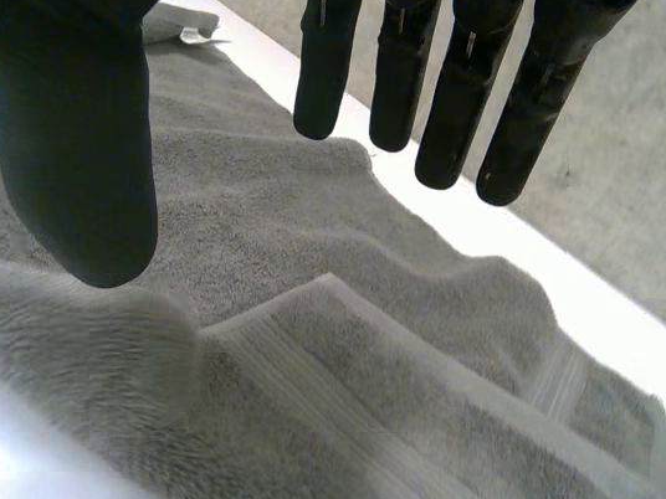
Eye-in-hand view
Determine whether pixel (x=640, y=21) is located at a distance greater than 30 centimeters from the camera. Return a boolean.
True

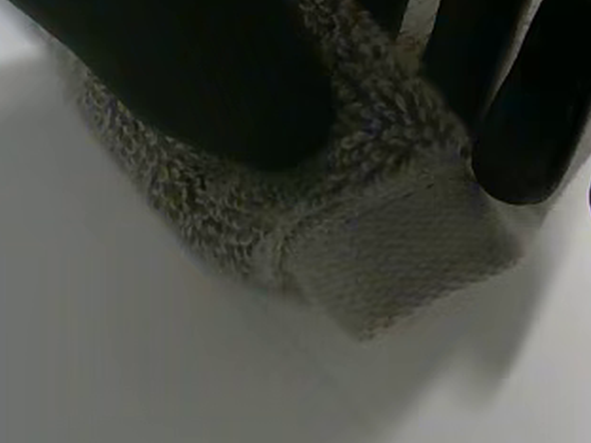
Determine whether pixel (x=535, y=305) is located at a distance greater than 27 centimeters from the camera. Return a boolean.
False

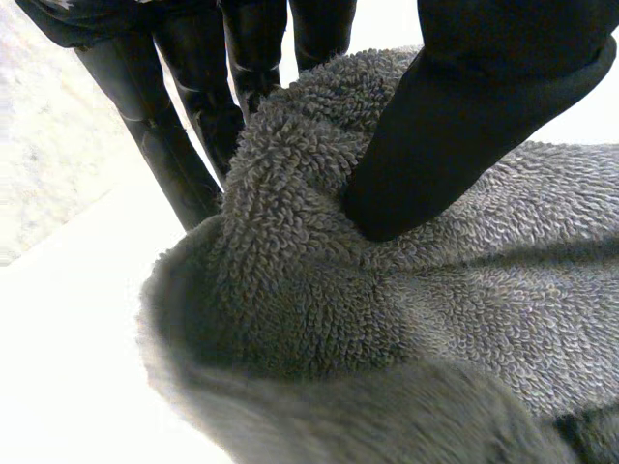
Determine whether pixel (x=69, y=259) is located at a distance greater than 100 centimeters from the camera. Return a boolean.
False

